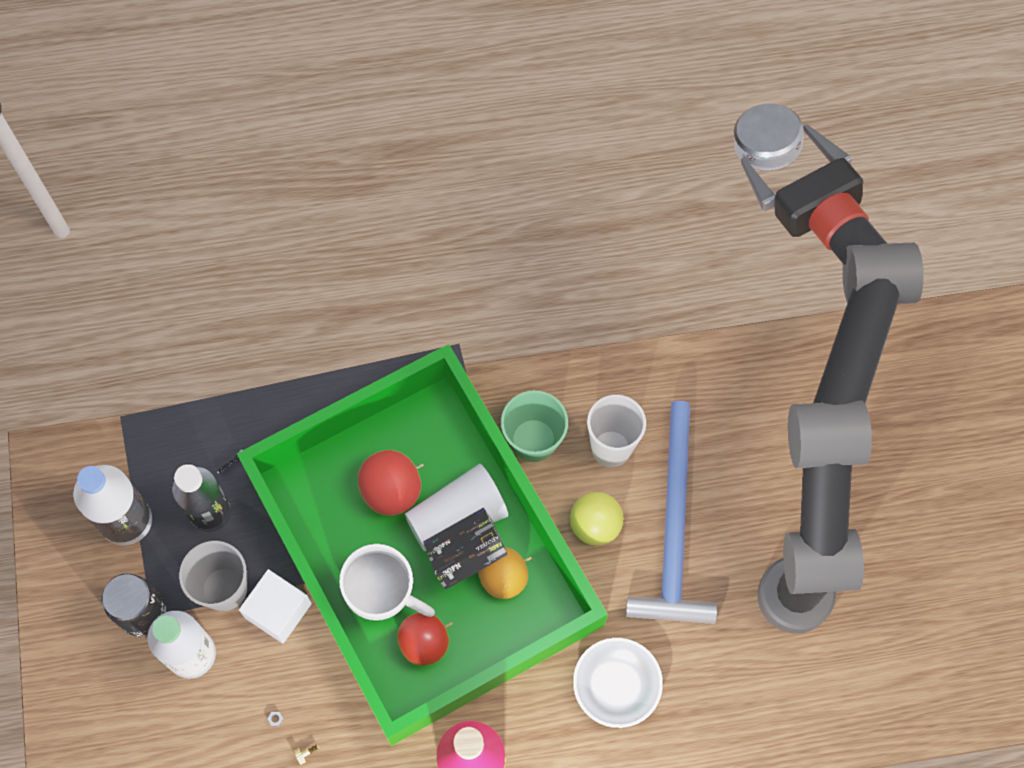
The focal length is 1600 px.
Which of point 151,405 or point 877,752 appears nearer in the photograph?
point 877,752

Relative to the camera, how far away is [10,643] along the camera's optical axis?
2.686 meters

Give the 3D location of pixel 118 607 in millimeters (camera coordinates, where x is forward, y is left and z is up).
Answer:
(1902, 468, -266)

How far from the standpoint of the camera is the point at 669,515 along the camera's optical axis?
201.9 cm

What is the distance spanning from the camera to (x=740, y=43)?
10.134ft

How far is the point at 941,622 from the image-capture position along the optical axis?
1997 millimetres

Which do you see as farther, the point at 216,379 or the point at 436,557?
the point at 216,379

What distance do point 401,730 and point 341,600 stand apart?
0.202 meters

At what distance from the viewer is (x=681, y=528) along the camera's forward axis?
2.012m

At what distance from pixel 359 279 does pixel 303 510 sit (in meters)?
0.945

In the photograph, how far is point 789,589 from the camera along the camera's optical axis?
1832 millimetres

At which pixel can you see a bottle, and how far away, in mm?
[201, 498], 1921 mm

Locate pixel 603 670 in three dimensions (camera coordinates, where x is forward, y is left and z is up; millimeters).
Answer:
(1970, -113, -353)

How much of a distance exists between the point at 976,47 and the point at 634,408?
58.79 inches

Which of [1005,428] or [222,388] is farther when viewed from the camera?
[222,388]

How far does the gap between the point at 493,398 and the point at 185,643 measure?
0.513m

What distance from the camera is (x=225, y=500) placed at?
200.2 cm

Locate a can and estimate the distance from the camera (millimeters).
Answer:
(768, 136), 1967 millimeters

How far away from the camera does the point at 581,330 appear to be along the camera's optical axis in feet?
9.461
